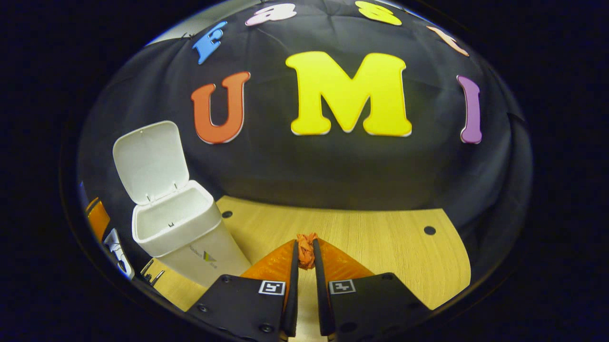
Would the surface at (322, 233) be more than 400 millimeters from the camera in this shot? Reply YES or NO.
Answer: YES.
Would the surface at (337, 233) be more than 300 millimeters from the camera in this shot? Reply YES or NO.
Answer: YES.
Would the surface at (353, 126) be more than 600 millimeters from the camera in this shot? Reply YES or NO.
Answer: NO.
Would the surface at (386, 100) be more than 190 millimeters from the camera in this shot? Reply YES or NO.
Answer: YES.
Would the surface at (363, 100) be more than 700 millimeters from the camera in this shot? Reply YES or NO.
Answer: NO.
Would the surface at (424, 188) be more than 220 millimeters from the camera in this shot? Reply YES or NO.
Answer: YES.
